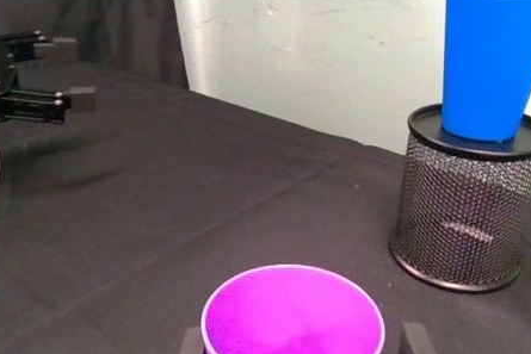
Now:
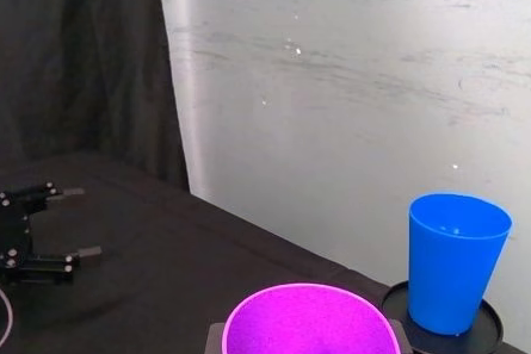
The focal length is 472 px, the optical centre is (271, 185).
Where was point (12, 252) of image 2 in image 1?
out of view
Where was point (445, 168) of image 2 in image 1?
hidden
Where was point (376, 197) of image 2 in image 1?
[390, 104]
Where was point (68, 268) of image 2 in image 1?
[58, 102]
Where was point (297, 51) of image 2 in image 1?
out of view
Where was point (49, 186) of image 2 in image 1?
[37, 33]
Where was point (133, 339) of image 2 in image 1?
[132, 199]
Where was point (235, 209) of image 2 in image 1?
hidden
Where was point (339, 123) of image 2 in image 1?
[350, 26]
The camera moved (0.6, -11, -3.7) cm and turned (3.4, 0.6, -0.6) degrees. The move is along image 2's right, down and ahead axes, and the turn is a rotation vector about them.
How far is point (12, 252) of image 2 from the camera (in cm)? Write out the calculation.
Same point in image 1: out of view, so can't triangulate
Estimated depth ≈ 37.3 cm
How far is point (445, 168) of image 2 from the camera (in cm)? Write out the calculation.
Same point in image 1: hidden, so can't triangulate
Estimated depth ≈ 74.0 cm
